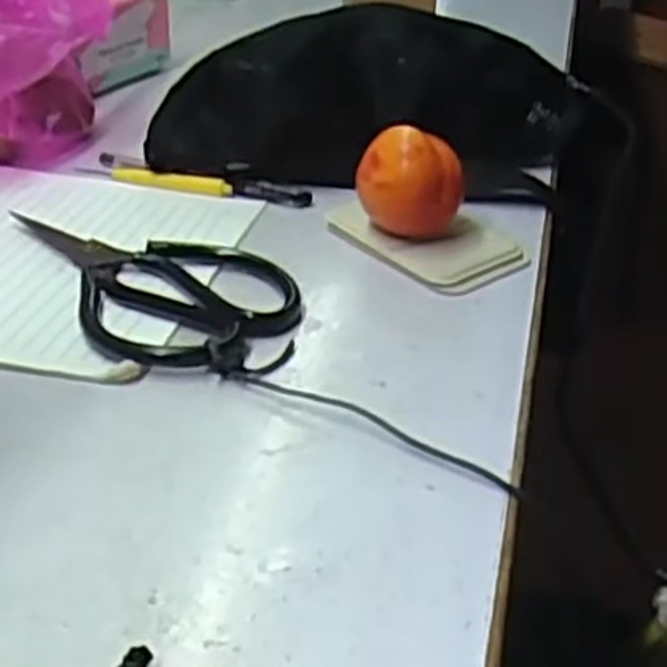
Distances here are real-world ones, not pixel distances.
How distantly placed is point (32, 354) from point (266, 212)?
7.10 inches

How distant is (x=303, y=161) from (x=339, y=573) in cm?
31.1

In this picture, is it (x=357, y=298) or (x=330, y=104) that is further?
(x=330, y=104)

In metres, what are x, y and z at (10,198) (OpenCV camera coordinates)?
(-0.187, -0.079, 0.556)

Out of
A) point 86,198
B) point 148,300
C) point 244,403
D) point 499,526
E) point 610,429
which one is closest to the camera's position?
point 499,526

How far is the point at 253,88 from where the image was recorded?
22.70 inches

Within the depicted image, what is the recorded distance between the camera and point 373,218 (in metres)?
0.505

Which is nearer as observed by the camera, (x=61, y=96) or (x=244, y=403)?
(x=244, y=403)

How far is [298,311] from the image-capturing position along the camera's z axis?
45.9 cm

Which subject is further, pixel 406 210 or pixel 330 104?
pixel 330 104

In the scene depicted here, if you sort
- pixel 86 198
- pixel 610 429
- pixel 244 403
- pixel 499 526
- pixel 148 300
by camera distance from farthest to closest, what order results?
pixel 610 429
pixel 86 198
pixel 148 300
pixel 244 403
pixel 499 526

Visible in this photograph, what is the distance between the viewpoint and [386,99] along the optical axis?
1.994 feet

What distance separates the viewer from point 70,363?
0.424m

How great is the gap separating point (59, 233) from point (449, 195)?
0.211 m

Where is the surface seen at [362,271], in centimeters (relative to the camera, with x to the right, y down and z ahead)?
(1.5, -3.3, 50.3)

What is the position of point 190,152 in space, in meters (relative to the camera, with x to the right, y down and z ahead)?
(-0.086, -0.109, 0.569)

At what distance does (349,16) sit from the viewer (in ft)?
1.918

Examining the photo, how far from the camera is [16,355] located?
16.84 inches

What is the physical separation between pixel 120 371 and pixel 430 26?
0.322 meters

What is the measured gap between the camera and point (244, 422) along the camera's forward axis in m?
0.397

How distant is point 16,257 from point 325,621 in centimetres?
28.3

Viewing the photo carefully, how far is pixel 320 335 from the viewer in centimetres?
45.1

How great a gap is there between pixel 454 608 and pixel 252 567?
0.227ft
